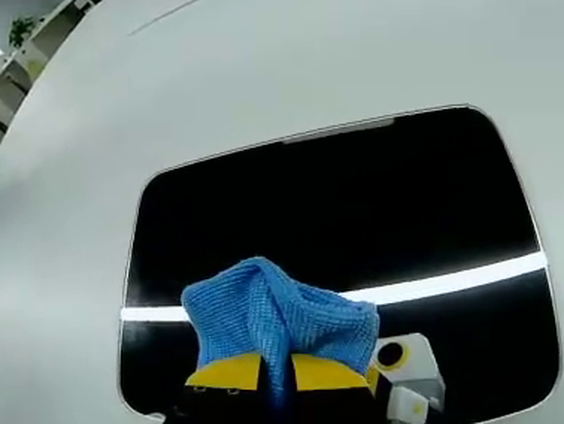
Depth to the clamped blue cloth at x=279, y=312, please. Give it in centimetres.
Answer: 10.6 centimetres
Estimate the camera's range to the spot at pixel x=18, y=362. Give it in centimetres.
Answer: 19.1 centimetres
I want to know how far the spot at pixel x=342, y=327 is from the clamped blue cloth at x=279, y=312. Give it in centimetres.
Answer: 2.3 centimetres
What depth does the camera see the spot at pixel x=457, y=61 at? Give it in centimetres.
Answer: 17.5 centimetres
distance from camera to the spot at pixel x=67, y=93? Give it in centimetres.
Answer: 40.2 centimetres
